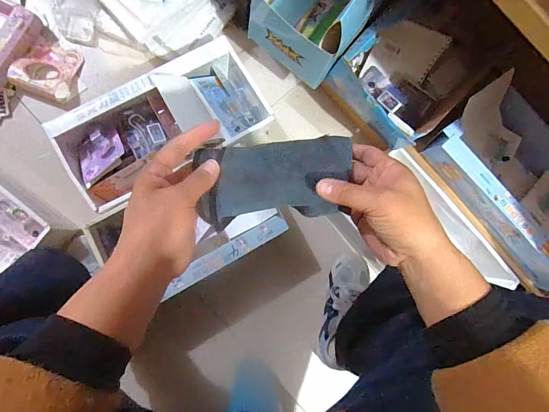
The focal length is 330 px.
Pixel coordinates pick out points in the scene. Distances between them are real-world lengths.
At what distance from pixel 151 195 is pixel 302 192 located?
0.136m

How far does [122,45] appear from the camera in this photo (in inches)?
28.67

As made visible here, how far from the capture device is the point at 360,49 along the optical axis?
22.95 inches

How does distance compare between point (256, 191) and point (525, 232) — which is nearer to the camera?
point (256, 191)

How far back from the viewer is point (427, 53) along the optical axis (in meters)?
0.652

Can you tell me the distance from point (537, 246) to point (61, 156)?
87.6cm

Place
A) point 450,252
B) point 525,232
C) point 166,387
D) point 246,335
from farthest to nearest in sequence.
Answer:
point 246,335 > point 166,387 > point 525,232 > point 450,252

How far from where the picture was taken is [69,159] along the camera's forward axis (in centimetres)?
61.5

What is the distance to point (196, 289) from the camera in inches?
27.91

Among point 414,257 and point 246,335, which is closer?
point 414,257

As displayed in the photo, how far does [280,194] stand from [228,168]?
0.181 feet

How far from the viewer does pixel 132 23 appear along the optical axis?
0.618m

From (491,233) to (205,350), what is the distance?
2.102ft

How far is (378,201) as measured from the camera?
277 mm

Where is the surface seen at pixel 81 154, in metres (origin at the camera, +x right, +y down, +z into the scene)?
(-0.387, -0.103, 0.654)

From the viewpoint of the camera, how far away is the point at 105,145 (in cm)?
61.7

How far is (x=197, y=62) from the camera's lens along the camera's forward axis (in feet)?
2.135

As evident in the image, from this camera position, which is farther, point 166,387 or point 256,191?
point 166,387

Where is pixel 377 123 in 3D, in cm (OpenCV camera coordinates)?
(19.2, -15.4, 61.8)

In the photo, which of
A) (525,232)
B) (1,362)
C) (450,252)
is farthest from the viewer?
(525,232)

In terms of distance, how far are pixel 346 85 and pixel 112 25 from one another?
539 millimetres

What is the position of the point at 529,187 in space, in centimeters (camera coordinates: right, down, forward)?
(52.0, -3.7, 68.0)

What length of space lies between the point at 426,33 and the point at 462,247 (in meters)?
0.455
